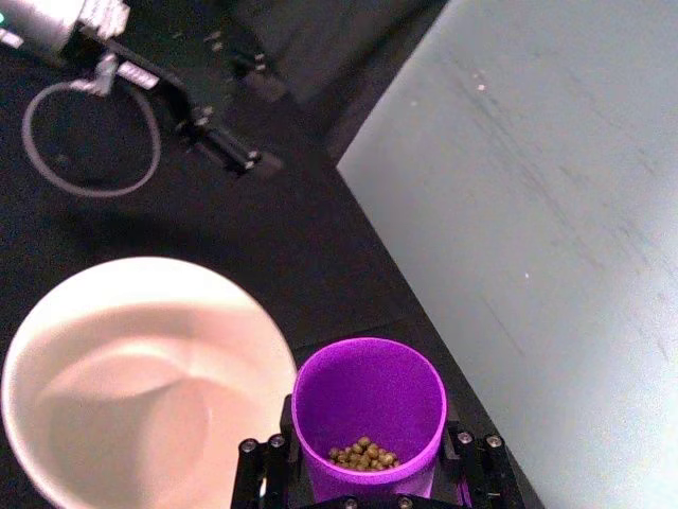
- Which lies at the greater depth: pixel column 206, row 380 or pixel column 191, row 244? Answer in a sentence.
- Between pixel column 191, row 244 and pixel column 206, row 380, the one that lies farther from the camera is pixel column 191, row 244.
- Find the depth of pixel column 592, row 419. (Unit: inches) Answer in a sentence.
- Pixel column 592, row 419 is at a depth of 25.9 inches.
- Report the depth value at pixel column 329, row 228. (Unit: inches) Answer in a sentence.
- In this image, the depth of pixel column 329, row 228 is roughly 19.6 inches.
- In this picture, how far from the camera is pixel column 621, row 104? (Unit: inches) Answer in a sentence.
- The depth of pixel column 621, row 104 is 24.4 inches.
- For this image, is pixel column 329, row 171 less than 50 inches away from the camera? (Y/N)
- Y
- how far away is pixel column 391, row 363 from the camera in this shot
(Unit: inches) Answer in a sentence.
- The distance between the lens and pixel column 391, row 363 is 6.4 inches.
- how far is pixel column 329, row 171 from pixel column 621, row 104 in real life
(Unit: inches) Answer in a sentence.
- The distance separating pixel column 621, row 104 and pixel column 329, row 171 is roughly 17.7 inches.
